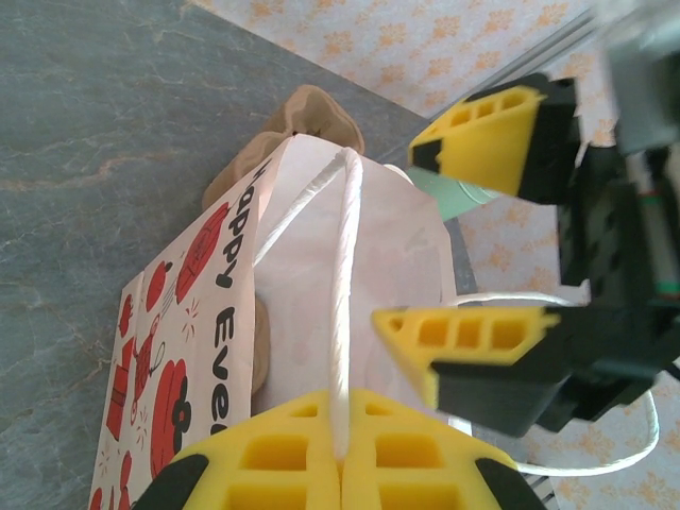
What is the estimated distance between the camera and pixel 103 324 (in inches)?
13.82

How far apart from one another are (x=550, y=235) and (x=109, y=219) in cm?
72.5

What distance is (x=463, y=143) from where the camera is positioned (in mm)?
201

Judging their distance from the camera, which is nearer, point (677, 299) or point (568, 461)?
point (677, 299)

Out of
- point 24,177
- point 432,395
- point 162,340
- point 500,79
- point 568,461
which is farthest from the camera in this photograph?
point 500,79

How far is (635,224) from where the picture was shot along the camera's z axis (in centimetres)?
13.0

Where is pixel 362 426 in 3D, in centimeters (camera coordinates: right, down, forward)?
(0.5, 3.0, 7.3)

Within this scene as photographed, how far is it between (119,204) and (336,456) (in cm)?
39.7

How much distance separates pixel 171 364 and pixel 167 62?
429 mm

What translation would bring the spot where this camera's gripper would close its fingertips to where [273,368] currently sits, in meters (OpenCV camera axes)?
(-0.054, 0.062, 0.268)

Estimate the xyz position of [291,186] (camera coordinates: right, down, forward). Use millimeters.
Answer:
(-24, -39, 235)

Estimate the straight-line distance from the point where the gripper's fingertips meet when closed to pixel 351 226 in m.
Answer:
0.042

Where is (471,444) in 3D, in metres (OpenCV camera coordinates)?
(0.022, 0.030, 0.067)

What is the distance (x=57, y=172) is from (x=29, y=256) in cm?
8.3

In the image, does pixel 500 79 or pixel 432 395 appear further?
pixel 500 79

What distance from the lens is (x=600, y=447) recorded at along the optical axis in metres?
0.687

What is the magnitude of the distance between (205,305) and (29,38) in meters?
0.390

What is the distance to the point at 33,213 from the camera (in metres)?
0.344

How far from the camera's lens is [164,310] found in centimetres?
23.1

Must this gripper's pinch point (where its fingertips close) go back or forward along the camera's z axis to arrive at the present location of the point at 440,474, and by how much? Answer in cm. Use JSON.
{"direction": "back", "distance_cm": 3.5}

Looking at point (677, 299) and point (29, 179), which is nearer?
point (677, 299)

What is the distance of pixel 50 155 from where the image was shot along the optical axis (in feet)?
1.209

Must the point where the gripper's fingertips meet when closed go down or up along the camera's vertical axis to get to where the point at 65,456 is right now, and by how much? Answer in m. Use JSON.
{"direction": "down", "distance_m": 0.113}

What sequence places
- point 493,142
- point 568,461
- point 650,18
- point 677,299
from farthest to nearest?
point 568,461, point 493,142, point 677,299, point 650,18

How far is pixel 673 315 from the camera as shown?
0.379ft

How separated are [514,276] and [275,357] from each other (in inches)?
24.06

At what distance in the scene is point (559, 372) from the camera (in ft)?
0.372
